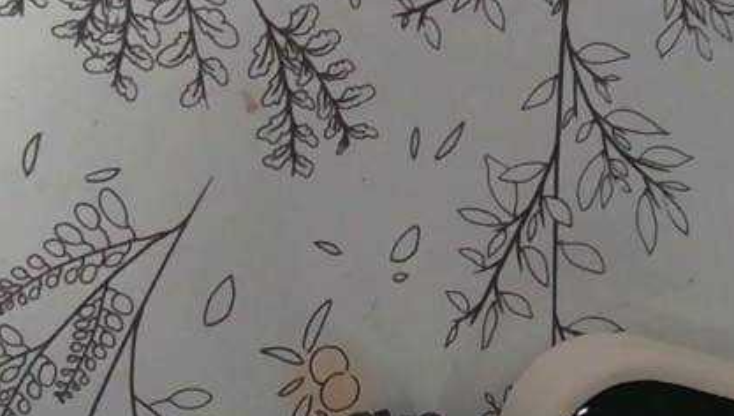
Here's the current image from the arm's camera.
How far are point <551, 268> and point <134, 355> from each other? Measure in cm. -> 5.3 centimetres
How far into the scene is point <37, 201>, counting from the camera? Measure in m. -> 0.087 metres
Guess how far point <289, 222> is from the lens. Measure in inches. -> 3.7 inches
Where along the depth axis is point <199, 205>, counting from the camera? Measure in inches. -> 3.6 inches
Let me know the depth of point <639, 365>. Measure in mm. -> 96 millimetres
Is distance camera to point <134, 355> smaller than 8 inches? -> Yep
